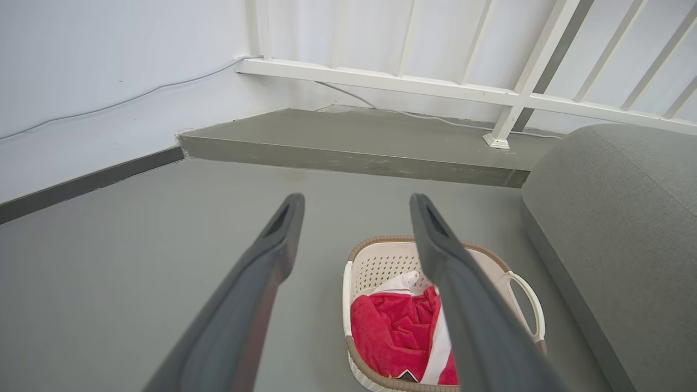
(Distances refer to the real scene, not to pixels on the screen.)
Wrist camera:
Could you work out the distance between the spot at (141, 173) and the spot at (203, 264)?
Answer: About 14.7 in
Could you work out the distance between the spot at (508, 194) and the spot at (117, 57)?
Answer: About 42.0 in
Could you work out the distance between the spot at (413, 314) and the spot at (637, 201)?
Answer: About 15.6 in
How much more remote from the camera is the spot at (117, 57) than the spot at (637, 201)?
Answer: About 6.1 in
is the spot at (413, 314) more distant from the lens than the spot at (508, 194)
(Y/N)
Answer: N
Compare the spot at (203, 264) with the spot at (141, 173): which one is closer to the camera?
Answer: The spot at (203, 264)
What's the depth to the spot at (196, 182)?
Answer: About 27.8 in
